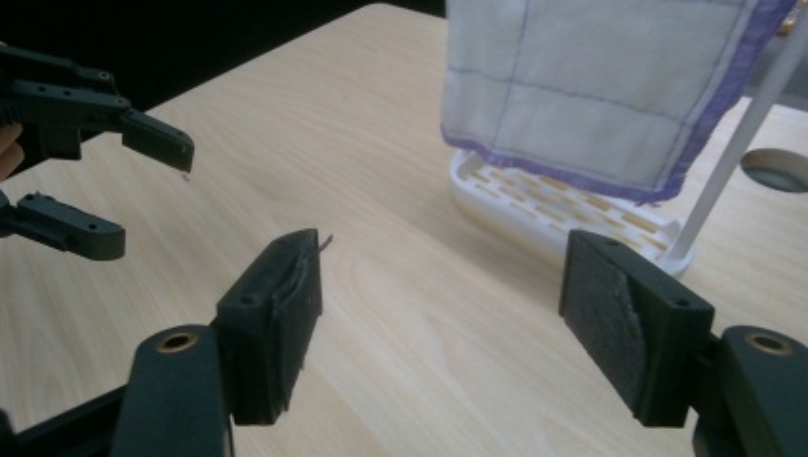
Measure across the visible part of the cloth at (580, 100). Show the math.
Physical size ≈ 12.8 cm
Edges: (444, 100), (736, 100)
Apparent size = 736 - 444 = 292 px
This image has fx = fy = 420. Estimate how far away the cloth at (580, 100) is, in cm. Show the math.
Distance = focal length * physical size / apparent size = 420 * 12.8 / 292 = 18.4 cm
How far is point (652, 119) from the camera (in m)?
0.172
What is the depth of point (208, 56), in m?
0.655
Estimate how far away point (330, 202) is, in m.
0.337
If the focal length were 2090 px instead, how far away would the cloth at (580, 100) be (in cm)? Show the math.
Distance = focal length * physical size / apparent size = 2090 * 12.8 / 292 = 91.6 cm
